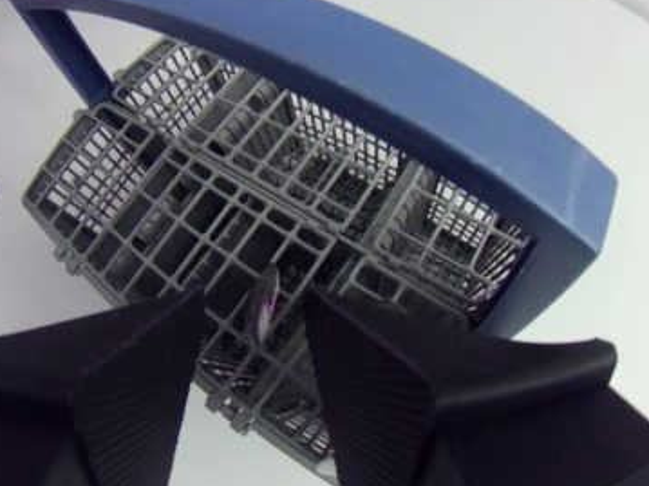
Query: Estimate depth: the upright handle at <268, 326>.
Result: Roughly 0.139 meters from the viewpoint.
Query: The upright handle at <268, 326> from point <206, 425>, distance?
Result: Around 0.149 meters, point to point.
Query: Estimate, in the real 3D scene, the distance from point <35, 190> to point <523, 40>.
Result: Roughly 0.413 meters in a straight line.
